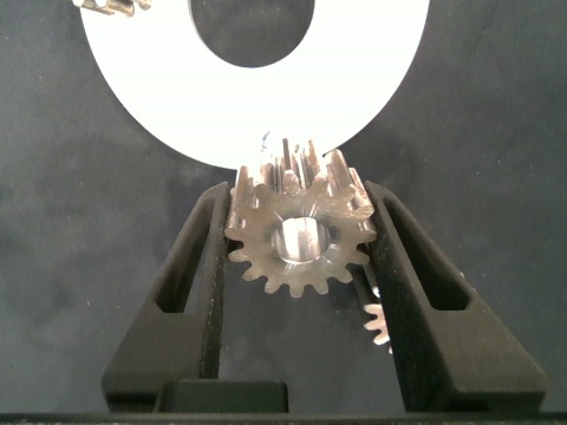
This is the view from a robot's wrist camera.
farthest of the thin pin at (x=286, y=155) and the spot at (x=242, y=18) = the spot at (x=242, y=18)
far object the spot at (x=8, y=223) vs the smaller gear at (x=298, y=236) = the spot at (x=8, y=223)
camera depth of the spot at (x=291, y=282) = 11.4 cm
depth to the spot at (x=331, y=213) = 10.2 cm
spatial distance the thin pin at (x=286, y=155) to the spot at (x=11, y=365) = 22.8 cm
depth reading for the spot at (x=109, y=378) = 6.3 cm
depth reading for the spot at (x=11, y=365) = 22.1 cm
